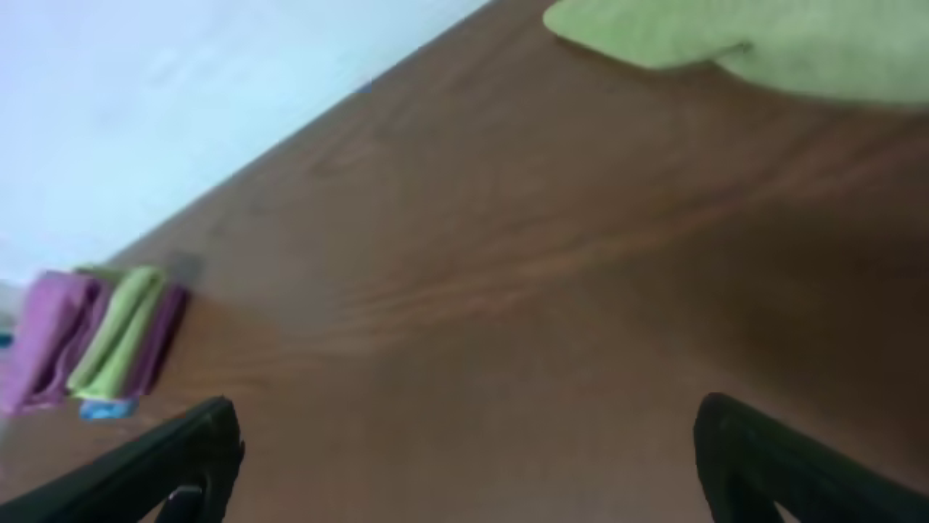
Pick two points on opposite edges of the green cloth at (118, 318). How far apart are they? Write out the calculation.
Physical size ≈ 14.1 cm
Endpoints: (110, 398), (123, 272)
Size in the image = sqrt((123 - 110)^2 + (398 - 272)^2) = 127 px
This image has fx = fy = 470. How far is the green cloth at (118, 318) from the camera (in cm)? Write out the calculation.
Depth = focal length * physical size / size in the image = 470 * 14.1 / 127 = 52.2 cm
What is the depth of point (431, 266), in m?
0.364
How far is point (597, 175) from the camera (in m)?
0.313
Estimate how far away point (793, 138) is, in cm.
24.9
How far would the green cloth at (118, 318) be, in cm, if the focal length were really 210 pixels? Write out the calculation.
Depth = focal length * physical size / size in the image = 210 * 14.1 / 127 = 23.3 cm
